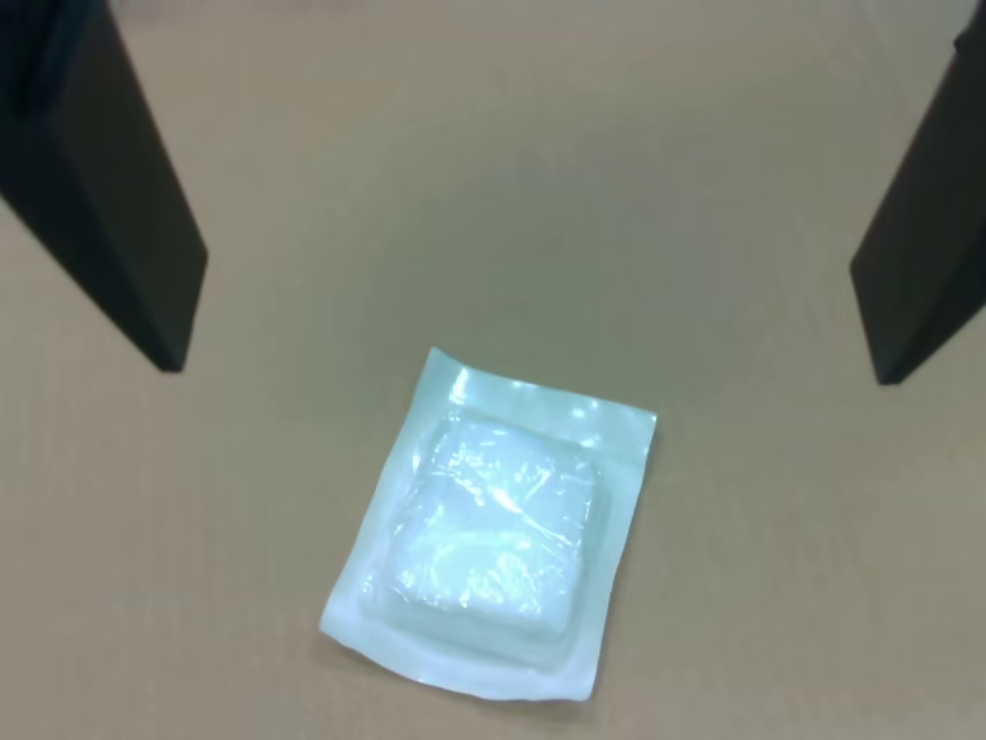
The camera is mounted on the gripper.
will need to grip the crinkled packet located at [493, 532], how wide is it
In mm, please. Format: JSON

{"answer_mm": 69}

